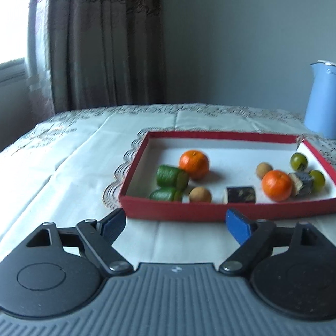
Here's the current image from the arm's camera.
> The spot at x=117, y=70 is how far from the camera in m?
0.893
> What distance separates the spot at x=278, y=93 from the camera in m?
1.003
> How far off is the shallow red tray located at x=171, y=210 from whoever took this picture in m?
0.203
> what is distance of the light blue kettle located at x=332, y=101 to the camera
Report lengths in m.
0.379
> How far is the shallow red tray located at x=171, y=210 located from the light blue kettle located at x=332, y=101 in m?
0.553
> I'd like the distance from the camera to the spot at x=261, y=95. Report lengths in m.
1.064
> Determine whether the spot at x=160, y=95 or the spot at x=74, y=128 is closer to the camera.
spot at x=74, y=128
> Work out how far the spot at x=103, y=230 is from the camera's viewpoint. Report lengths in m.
0.101
